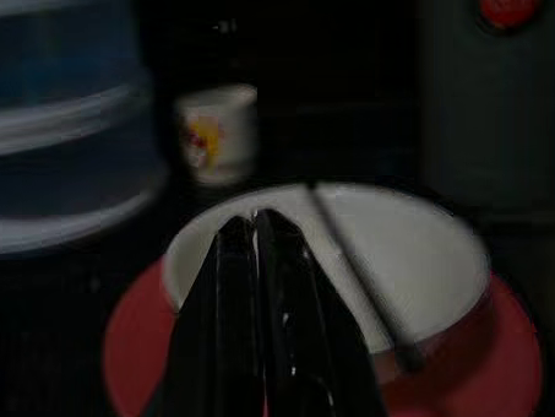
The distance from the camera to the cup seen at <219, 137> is 48.1 centimeters.
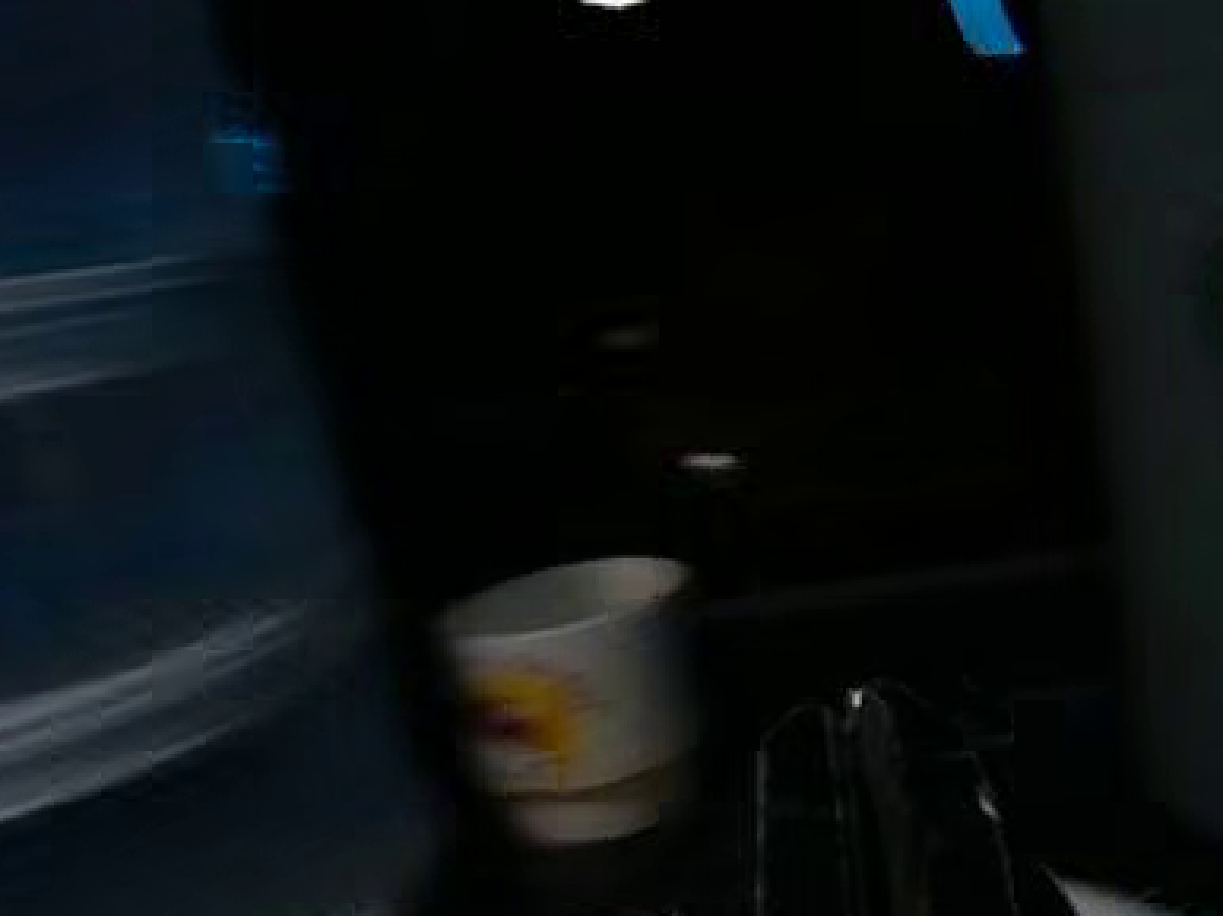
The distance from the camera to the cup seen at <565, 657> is 42.8 centimeters.
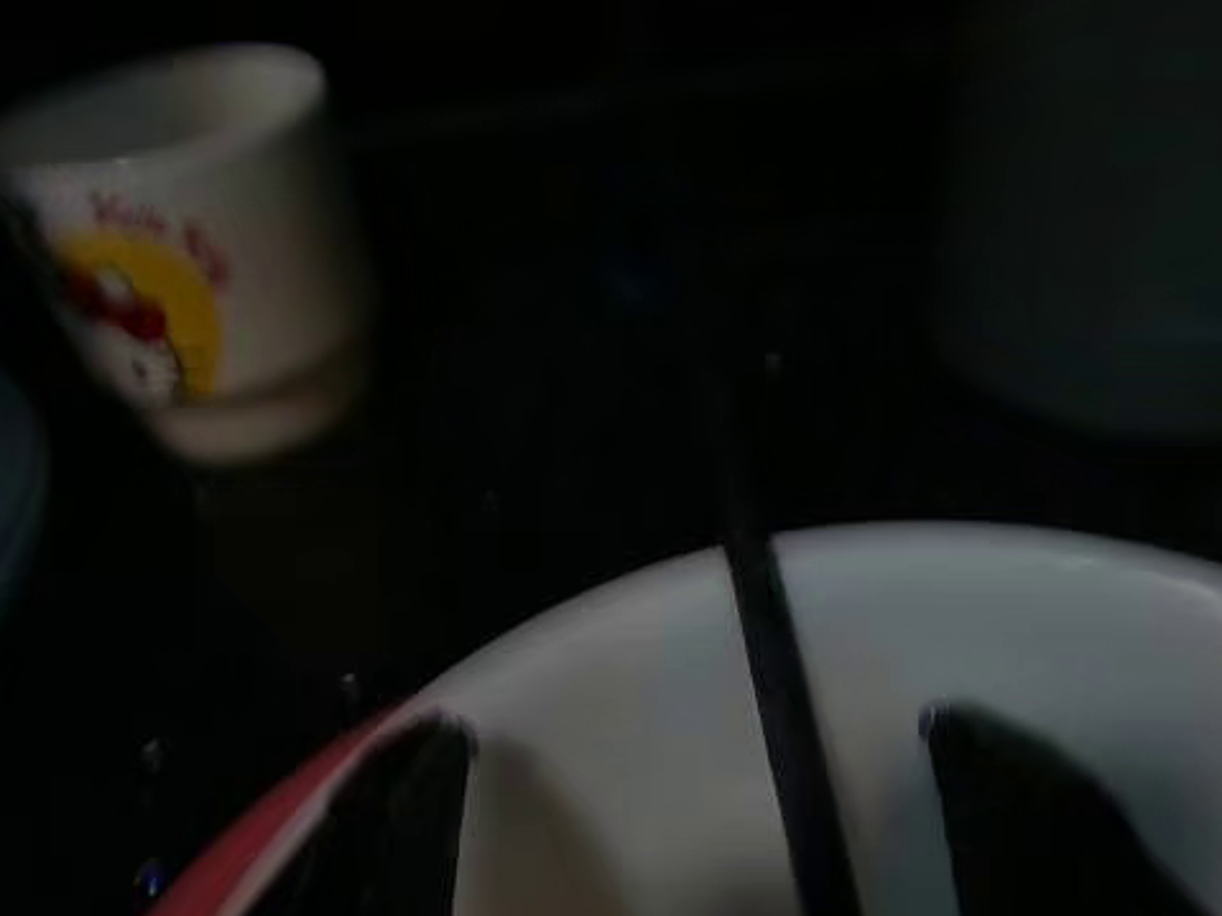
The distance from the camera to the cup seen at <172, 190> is 23.0 centimeters.
